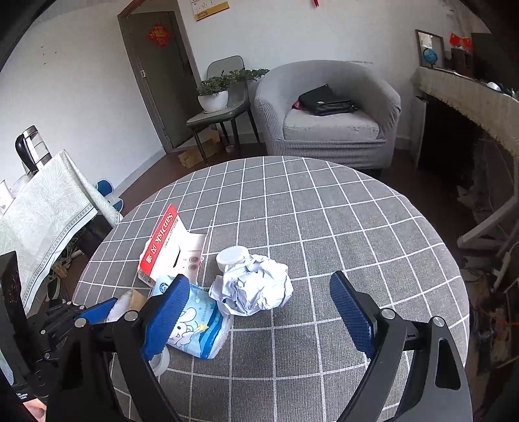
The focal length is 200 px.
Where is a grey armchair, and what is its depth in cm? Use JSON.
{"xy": [359, 140], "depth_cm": 80.9}
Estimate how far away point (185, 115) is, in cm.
226.4
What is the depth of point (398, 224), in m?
0.172
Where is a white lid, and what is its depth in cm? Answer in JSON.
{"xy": [231, 255], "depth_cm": 17.8}
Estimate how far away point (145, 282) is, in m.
0.186
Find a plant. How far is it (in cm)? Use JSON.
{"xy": [217, 84], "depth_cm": 103.1}
